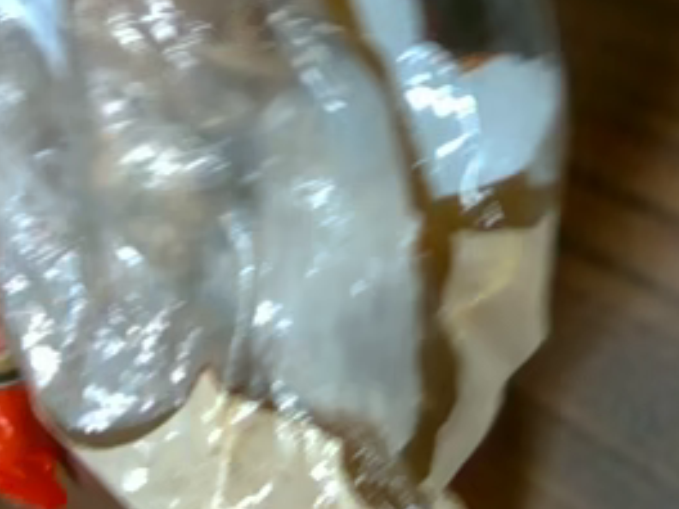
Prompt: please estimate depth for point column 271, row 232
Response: Approx. 111 mm.

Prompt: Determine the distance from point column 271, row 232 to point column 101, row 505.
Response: Approx. 210 mm.

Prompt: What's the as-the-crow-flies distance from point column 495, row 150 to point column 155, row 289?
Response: Approx. 66 mm.

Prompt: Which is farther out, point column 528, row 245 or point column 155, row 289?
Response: Point column 155, row 289.

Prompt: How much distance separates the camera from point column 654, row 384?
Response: Approx. 106 mm.

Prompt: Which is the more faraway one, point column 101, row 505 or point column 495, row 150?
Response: Point column 101, row 505.

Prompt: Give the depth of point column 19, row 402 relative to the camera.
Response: Approx. 265 mm.

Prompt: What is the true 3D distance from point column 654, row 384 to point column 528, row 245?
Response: Approx. 28 mm.

